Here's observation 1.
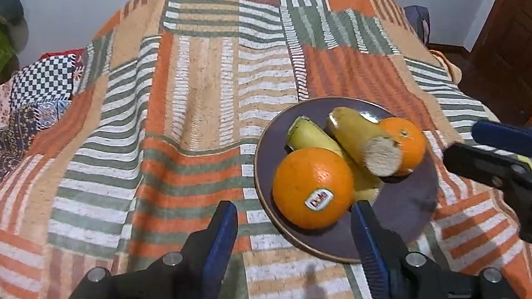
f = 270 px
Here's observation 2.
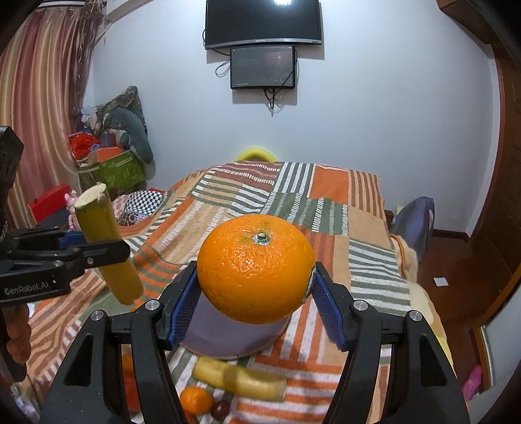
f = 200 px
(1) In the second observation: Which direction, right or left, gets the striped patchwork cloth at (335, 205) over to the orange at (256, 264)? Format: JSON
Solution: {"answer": "left"}
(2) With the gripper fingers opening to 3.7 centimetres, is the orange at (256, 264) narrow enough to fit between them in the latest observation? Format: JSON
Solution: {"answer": false}
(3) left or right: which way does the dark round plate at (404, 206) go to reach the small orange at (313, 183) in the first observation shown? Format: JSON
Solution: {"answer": "left"}
